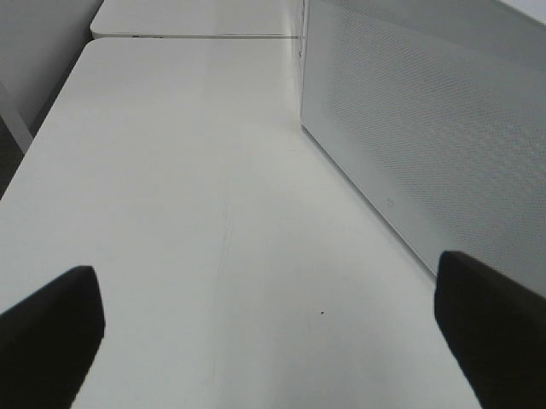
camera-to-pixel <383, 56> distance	13.8 inches
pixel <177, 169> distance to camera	19.4 inches
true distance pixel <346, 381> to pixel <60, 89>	22.6 inches
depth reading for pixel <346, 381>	13.1 inches
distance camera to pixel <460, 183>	12.7 inches
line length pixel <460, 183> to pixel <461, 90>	2.8 inches
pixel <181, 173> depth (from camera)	19.2 inches
